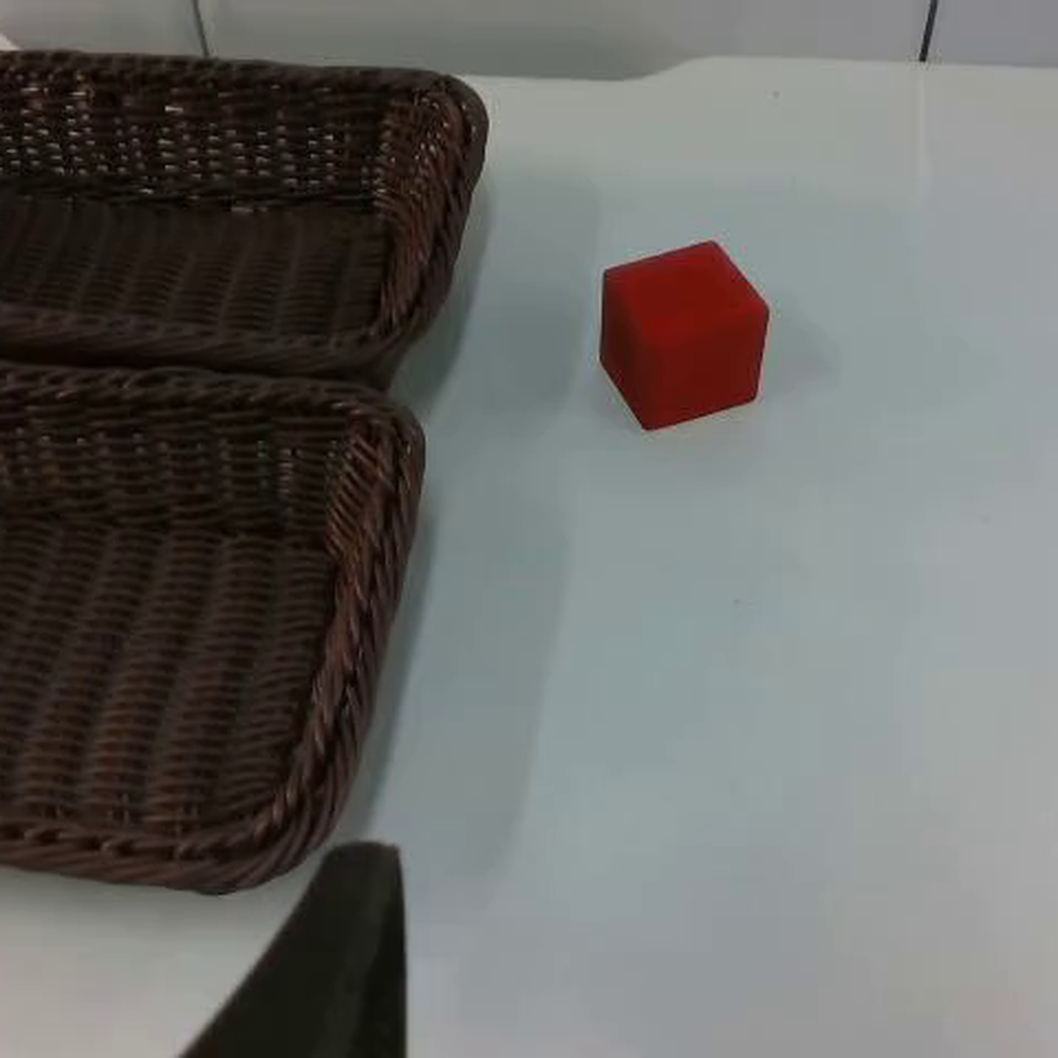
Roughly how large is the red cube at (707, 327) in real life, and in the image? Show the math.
True size ~ 7.3 cm
Endpoints: (600, 358), (767, 311)
Apparent size = sqrt((767 - 600)**2 + (358 - 311)**2) = 173 px
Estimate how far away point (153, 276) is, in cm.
59.9
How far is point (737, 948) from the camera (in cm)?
39.7
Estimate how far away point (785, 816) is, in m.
0.425
